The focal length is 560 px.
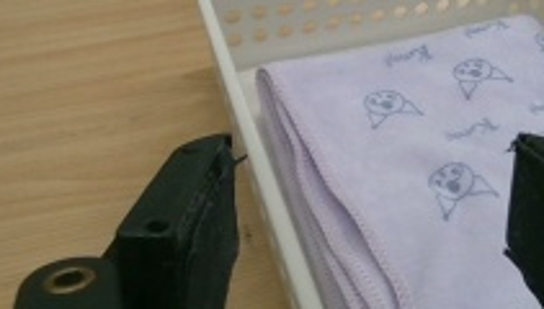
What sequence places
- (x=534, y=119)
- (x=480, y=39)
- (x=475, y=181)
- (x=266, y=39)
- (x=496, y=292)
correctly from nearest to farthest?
(x=496, y=292), (x=475, y=181), (x=534, y=119), (x=480, y=39), (x=266, y=39)

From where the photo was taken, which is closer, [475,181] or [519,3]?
[475,181]

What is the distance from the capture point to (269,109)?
286mm

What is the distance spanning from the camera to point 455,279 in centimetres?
21.5

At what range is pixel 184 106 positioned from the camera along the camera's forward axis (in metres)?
0.324

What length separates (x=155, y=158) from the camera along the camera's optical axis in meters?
0.299

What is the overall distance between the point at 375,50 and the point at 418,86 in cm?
3.3

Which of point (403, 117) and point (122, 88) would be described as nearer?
point (403, 117)

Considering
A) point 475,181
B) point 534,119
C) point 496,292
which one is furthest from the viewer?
point 534,119

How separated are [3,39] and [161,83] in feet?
0.365

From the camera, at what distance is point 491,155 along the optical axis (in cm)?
25.1

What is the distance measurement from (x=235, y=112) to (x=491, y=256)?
0.118 m

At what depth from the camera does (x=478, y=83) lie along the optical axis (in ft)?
0.928

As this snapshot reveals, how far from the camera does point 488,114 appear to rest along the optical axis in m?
0.269

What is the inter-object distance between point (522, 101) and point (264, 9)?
14.8 centimetres

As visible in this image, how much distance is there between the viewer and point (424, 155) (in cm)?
25.4

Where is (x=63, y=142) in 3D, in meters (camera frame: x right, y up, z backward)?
(-0.110, 0.006, -0.307)

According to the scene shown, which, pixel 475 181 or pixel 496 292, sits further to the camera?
pixel 475 181

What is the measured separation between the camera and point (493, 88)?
279mm

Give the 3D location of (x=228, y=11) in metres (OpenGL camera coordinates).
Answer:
(-0.024, 0.079, -0.310)

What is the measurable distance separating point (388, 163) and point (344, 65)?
6.7 cm

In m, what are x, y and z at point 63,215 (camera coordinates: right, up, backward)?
(-0.099, -0.029, -0.276)

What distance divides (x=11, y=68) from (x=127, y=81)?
0.236 ft
